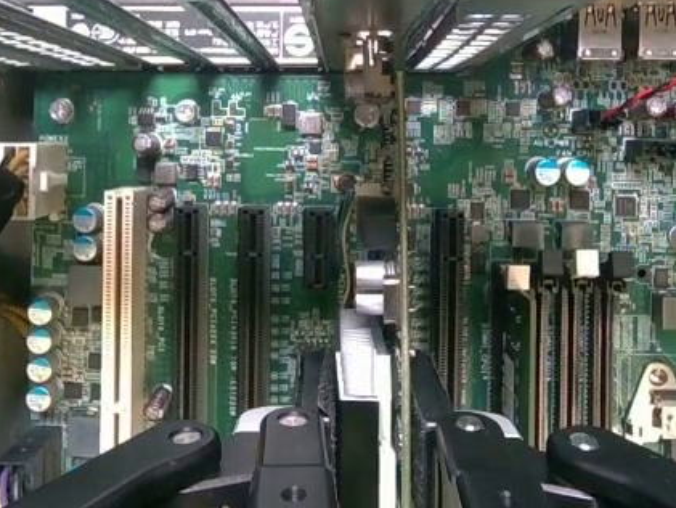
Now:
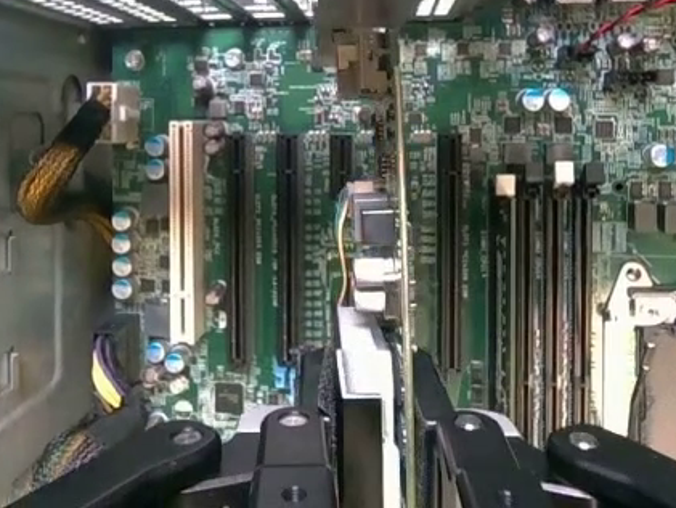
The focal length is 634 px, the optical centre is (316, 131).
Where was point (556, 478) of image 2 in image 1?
on the gripper
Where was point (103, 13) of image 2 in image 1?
[19, 57]
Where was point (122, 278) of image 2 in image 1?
[40, 385]
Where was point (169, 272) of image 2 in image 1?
[100, 375]
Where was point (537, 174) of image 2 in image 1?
[555, 264]
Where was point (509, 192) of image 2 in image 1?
[523, 285]
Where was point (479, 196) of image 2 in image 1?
[480, 283]
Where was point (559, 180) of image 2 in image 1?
[581, 271]
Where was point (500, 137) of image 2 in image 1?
[505, 213]
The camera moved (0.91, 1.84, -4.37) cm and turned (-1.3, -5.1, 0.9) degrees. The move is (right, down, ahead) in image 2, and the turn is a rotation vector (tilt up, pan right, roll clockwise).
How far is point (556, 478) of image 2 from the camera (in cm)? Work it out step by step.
Same point in image 1: it moves with the camera, so can't triangulate
Depth by eye ≈ 9.6 cm
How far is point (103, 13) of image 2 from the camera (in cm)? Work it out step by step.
Same point in image 1: (19, 57)
Lens distortion: small
Corrected for the turn = (19, 57) rotated by (1.3, 5.1, -0.9) degrees = (83, 49)
Parallax in y = 49 - 13 = 36 px
Pixels from centre = 49 - 131 = -82 px
Depth = (focal length × move down - pixels from centre × move ahead) / parallax = (634 × 1.84 - (-82) × (-4.37)) / 36 = (1166.56 - 358.34) / 36 = 808.22 / 36 = 22.5 cm
